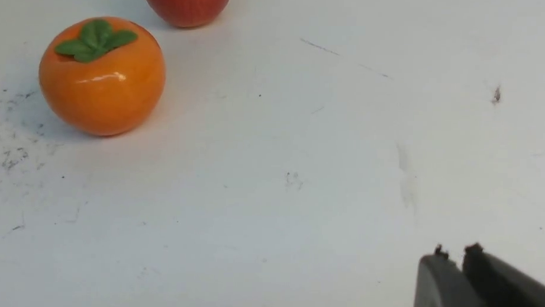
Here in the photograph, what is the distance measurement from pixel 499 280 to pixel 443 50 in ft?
1.131

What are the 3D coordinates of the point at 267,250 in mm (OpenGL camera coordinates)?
(-3, -52, -285)

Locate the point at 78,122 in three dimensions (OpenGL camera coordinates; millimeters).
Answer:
(-127, 20, -346)

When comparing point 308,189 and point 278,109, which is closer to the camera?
point 308,189

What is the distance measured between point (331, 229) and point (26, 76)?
299 millimetres

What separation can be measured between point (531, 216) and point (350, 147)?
0.107 metres

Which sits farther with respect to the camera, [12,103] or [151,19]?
[151,19]

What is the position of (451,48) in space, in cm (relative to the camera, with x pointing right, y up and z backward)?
(13.6, 8.0, -42.1)

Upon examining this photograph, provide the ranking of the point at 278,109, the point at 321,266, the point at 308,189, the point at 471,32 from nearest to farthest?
the point at 321,266
the point at 308,189
the point at 278,109
the point at 471,32

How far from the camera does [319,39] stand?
1.468 ft

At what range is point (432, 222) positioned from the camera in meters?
0.293

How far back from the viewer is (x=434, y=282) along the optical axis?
97mm

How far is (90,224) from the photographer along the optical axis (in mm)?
309

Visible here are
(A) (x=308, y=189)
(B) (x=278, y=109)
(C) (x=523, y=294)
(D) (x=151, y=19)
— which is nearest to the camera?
(C) (x=523, y=294)

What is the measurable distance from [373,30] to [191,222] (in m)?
0.241

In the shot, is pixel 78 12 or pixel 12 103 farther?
pixel 78 12

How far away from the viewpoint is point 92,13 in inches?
20.32

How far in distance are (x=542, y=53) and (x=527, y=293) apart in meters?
0.360

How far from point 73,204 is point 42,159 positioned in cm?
5.6

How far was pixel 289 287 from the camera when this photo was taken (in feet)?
0.877

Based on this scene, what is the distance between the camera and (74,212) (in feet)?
1.040

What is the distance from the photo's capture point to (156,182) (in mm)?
332

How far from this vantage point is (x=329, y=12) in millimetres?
481
